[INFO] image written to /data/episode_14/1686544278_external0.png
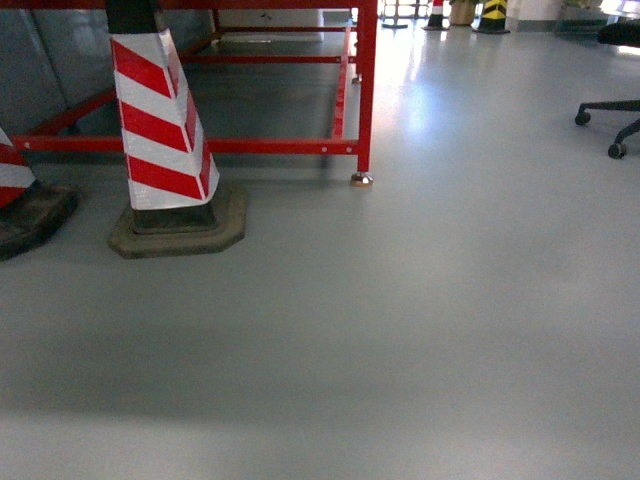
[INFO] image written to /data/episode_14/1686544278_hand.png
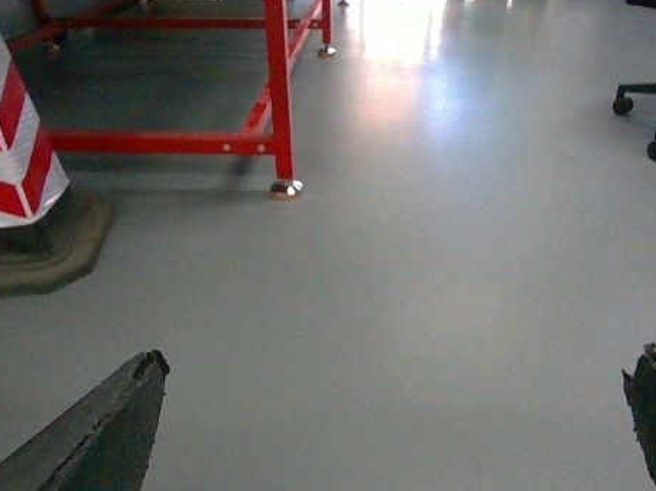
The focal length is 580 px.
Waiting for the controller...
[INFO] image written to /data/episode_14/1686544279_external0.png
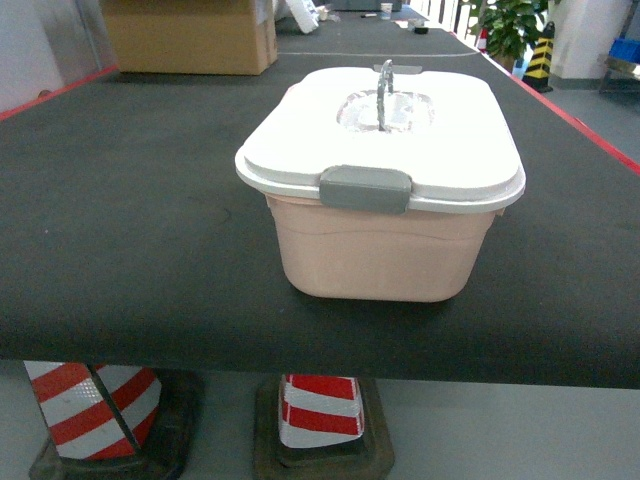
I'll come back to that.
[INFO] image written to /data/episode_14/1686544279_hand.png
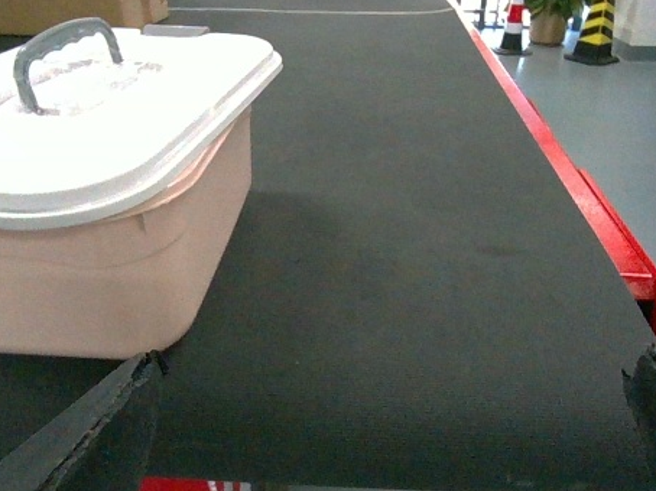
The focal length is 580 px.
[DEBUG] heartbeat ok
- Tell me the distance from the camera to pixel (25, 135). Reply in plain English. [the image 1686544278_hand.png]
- From where the picture was taken, pixel (25, 135) is about 112.7 cm away.
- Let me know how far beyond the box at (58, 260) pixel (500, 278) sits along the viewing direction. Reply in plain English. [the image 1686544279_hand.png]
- The extra depth of pixel (500, 278) over the box at (58, 260) is 16.3 cm.
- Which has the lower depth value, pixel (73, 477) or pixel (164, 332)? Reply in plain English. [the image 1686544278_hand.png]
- The nearer to the camera, of pixel (73, 477) and pixel (164, 332), is pixel (73, 477).
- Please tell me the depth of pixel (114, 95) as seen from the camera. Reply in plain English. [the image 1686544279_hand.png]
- The camera is separated from pixel (114, 95) by 41.2 cm.
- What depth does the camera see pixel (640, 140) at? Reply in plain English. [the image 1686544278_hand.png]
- By my estimate, pixel (640, 140) is 177.1 cm from the camera.
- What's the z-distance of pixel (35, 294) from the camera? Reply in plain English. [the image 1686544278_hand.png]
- The z-distance from the camera to pixel (35, 294) is 110.9 cm.
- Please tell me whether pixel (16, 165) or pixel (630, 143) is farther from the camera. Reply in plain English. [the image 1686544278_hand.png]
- Ranking pixel (16, 165) and pixel (630, 143) by depth, the farther comes out as pixel (630, 143).
